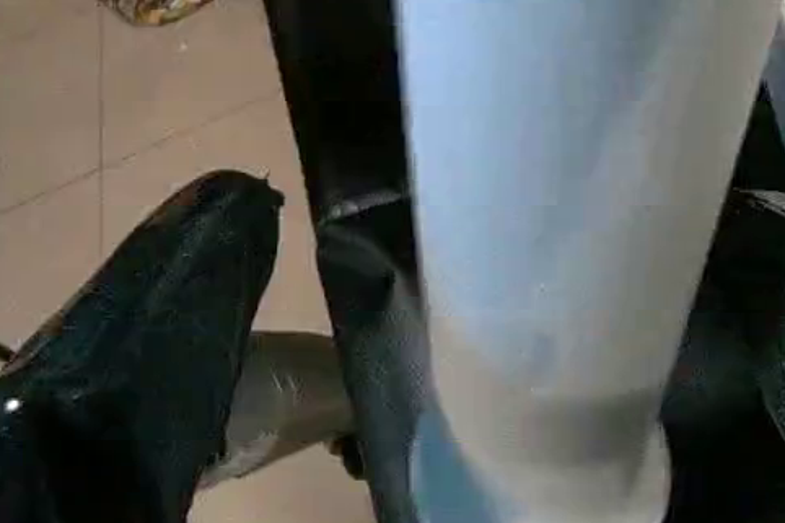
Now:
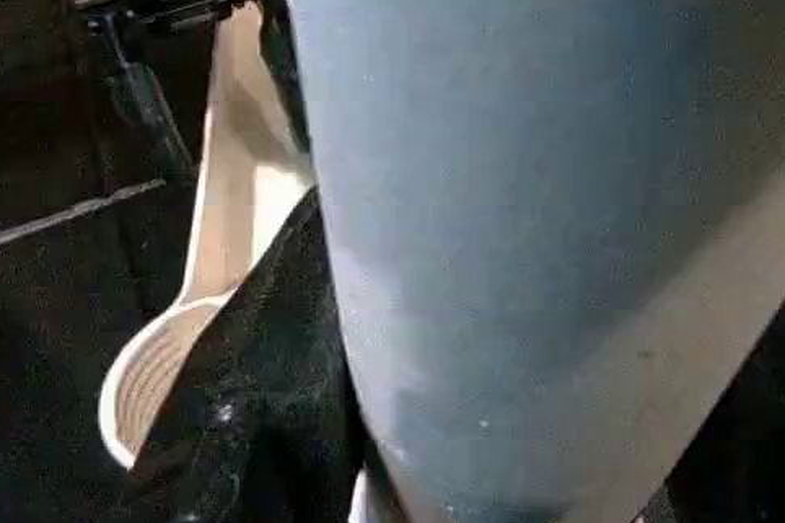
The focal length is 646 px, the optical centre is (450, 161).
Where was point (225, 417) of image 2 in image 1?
moved
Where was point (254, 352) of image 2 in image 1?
moved
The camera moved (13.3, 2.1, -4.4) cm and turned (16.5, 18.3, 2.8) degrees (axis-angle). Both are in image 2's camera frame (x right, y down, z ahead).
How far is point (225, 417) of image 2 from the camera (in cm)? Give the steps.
Match in image 1: it moved, so can't triangulate
Depth ≈ 6.1 cm
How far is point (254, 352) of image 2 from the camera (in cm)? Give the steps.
Match in image 1: it moved, so can't triangulate
Depth ≈ 6.7 cm
